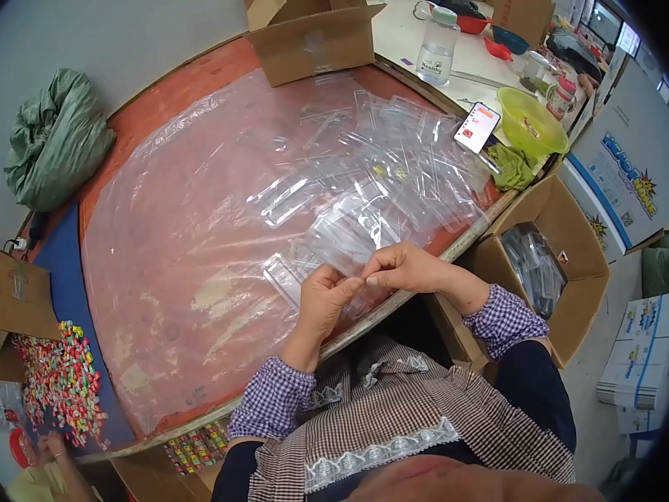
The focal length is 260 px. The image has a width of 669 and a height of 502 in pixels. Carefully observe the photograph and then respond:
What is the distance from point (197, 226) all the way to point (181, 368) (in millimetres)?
297

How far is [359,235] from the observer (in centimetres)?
44.6

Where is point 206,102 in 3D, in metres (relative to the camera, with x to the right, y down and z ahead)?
(-0.365, -0.439, 0.590)

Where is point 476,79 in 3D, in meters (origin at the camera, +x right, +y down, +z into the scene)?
(0.471, -0.544, 0.595)

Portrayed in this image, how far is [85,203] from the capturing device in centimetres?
52.1

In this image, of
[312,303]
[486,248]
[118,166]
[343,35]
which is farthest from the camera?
[118,166]

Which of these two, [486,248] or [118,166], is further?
[118,166]

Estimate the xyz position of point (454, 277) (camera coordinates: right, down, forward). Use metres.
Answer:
(0.154, 0.033, 0.304)

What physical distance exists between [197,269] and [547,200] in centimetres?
88.5

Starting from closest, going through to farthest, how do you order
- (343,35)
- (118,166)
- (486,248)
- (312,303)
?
(312,303) < (486,248) < (343,35) < (118,166)

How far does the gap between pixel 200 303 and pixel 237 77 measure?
70.2cm

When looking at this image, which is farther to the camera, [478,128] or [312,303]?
[478,128]

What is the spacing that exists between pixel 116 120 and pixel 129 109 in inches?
3.01

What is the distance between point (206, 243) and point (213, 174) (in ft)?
0.56

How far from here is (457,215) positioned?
44.6 centimetres

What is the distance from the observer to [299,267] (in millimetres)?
436

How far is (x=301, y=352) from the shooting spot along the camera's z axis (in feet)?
1.08

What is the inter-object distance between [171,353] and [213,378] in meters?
0.11

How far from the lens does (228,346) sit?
0.40 meters

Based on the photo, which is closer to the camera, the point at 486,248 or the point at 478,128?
the point at 486,248

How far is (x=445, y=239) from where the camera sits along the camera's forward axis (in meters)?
0.44

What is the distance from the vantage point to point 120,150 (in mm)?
580

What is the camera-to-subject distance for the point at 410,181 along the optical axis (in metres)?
0.46
